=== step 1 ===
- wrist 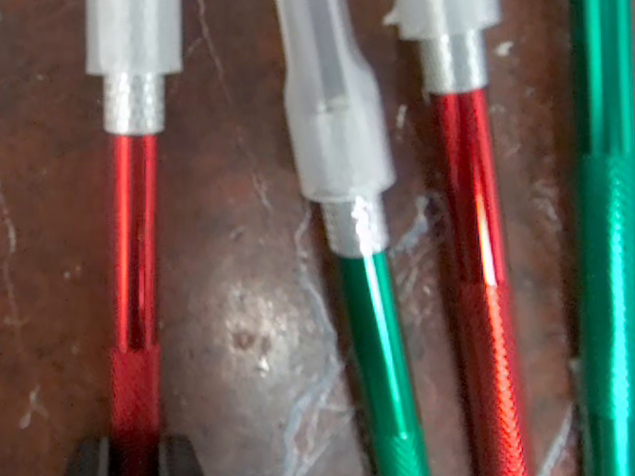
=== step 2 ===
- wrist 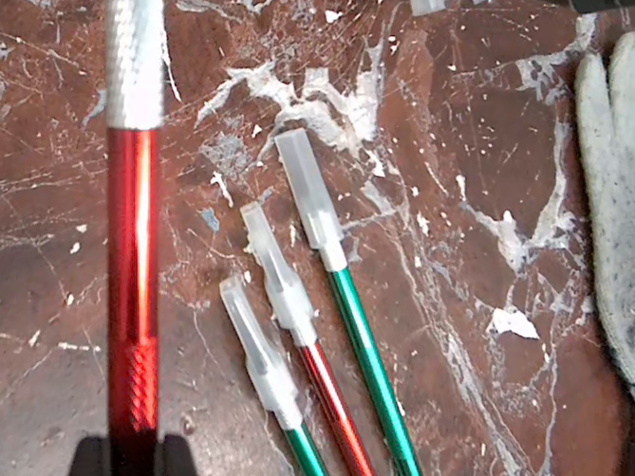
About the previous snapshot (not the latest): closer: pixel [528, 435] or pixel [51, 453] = pixel [51, 453]
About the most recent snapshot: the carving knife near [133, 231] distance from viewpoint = 0.082 metres
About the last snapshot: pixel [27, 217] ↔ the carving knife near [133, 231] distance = 0.116 metres
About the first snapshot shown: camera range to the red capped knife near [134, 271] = 0.090 metres
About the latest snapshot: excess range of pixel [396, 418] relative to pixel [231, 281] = 0.041 metres
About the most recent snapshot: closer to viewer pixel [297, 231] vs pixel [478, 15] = pixel [297, 231]
